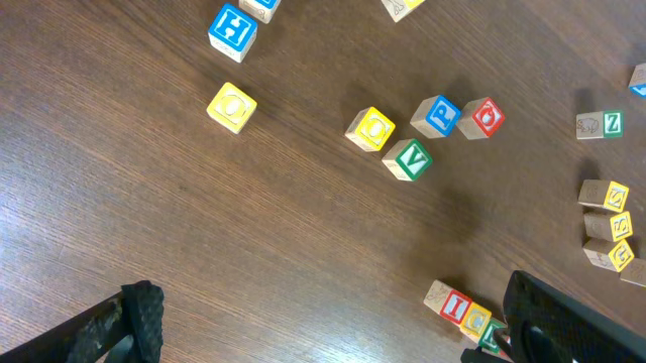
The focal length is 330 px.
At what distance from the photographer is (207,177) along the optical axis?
0.974ft

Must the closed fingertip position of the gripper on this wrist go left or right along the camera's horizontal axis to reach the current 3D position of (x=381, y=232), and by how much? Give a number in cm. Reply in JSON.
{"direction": "right", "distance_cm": 6.1}

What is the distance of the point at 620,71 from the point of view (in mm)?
411

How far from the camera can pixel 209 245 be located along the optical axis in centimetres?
30.1

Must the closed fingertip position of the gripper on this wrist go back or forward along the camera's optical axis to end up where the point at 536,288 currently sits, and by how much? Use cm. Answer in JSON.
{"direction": "back", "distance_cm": 1.7}

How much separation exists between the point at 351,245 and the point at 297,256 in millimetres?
57

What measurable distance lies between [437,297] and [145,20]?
38.0 centimetres

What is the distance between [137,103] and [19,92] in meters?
0.085

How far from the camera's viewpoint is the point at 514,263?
0.386 m

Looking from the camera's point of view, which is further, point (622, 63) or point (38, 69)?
point (622, 63)

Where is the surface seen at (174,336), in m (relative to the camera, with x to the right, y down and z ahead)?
(-0.137, 0.141, 0.298)

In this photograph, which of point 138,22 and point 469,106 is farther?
point 469,106

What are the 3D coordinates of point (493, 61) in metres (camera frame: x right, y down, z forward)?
(0.190, -0.136, 0.365)

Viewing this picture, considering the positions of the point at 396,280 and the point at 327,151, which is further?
the point at 396,280

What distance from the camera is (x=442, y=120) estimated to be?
1.042 feet

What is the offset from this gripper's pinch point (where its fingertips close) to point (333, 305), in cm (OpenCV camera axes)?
(1.1, 9.1, 23.8)

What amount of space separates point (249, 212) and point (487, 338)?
28.2 cm

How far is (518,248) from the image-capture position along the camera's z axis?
1.266 feet

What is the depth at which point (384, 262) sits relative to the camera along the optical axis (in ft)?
1.129

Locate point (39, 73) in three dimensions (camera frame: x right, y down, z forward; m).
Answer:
(-0.228, -0.088, 0.261)

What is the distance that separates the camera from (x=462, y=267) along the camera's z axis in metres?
0.368

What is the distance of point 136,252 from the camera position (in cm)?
28.6

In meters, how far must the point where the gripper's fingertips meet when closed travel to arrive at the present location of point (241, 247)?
0.228

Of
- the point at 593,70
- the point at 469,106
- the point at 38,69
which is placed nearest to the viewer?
the point at 38,69

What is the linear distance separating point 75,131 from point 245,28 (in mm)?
165

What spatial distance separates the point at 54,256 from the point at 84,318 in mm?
270

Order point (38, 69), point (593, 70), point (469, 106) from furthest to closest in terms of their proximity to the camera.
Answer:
1. point (593, 70)
2. point (469, 106)
3. point (38, 69)
